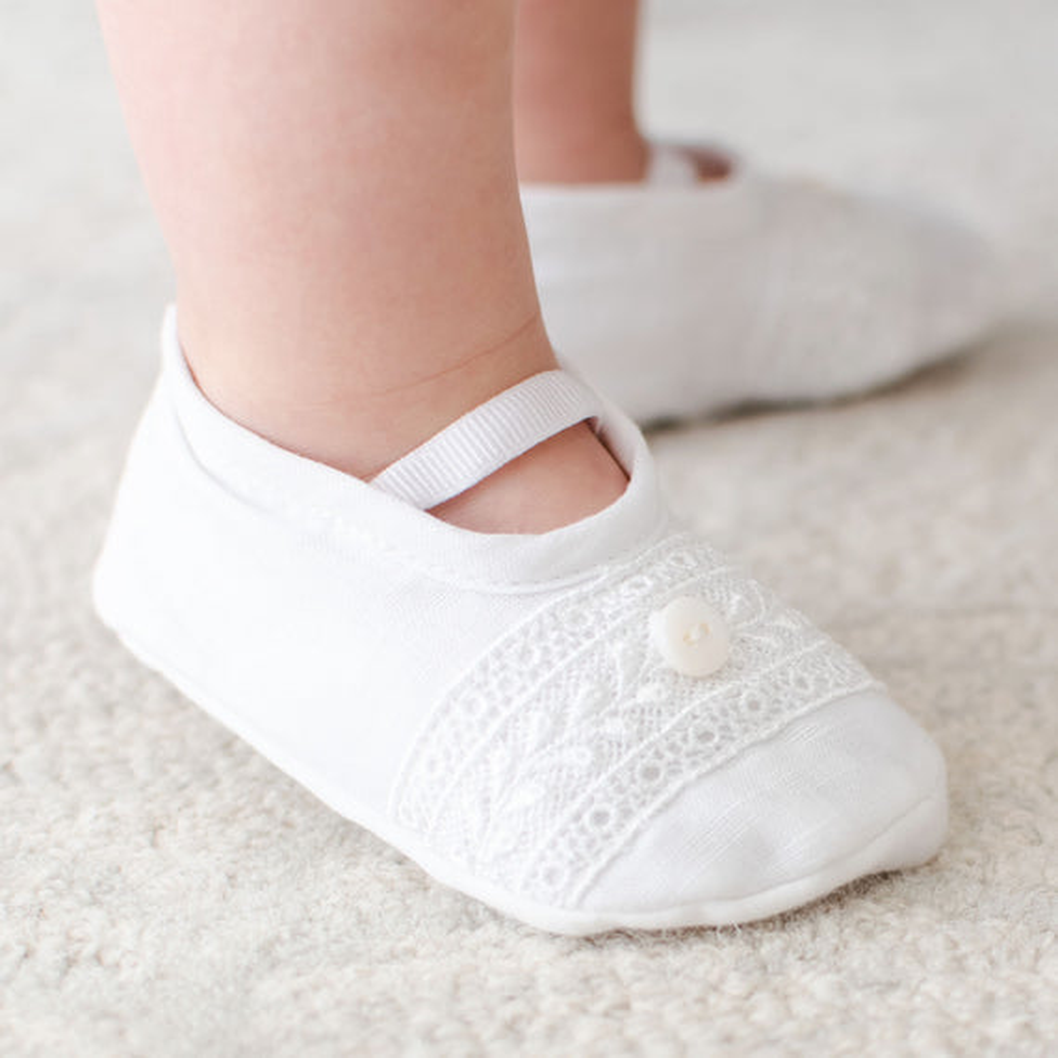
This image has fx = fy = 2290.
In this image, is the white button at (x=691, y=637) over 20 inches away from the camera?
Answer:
No
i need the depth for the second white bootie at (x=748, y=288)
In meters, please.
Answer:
Approx. 0.443 meters
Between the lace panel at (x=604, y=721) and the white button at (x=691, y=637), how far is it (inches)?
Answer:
Approx. 0.6 inches
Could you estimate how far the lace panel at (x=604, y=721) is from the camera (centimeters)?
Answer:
Approx. 27.5 centimeters
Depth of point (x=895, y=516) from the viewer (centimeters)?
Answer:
Approx. 39.0 centimeters
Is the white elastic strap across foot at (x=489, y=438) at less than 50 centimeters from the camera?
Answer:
Yes
